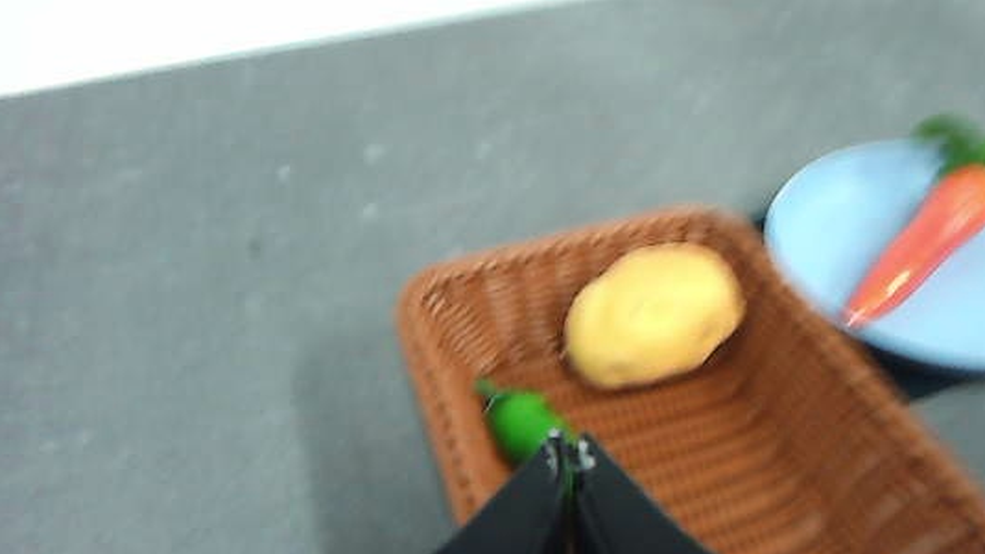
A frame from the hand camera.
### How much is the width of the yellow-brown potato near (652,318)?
65 mm

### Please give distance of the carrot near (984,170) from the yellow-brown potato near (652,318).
275 mm

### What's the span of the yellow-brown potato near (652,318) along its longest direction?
92 mm

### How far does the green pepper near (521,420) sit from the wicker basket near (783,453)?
128 mm

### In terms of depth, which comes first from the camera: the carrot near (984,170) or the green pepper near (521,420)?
The green pepper

